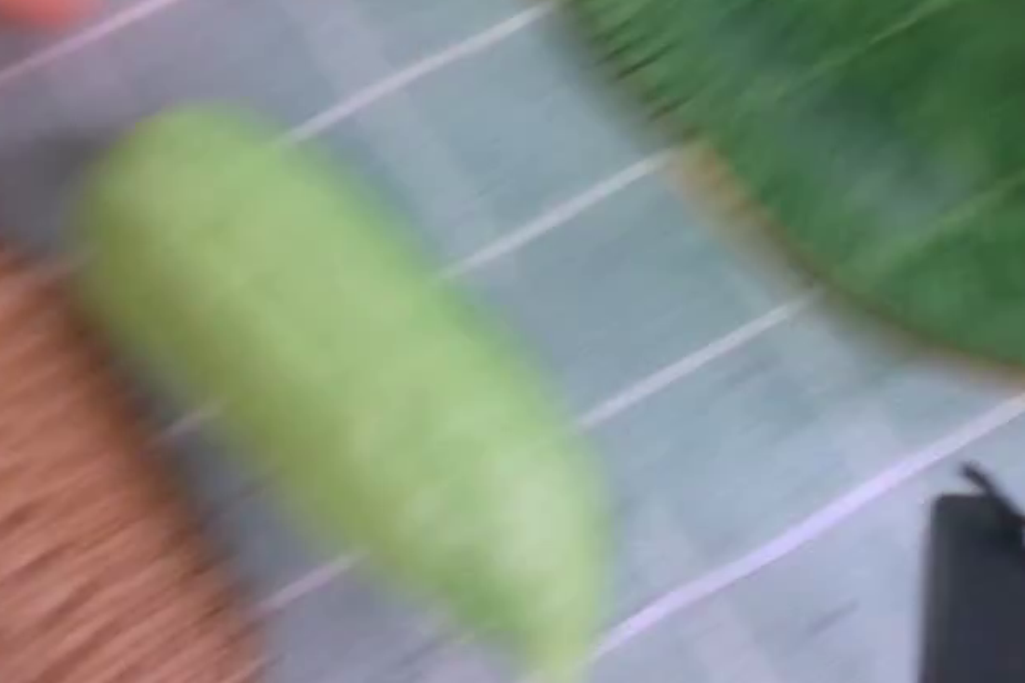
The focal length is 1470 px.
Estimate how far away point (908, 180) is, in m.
0.311
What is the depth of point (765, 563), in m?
0.302
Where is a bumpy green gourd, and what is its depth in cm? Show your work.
Position in the image: (256, 281)
Edge pixels: (117, 146), (598, 614)
Size in pixels = √((598 − 117)² + (614 − 146)²) = 671 px
Physical size ≈ 12.5 cm
Distance = focal length × physical size / size in pixels = 1470 × 12.5 / 671 = 27.4 cm
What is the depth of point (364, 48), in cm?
31.7
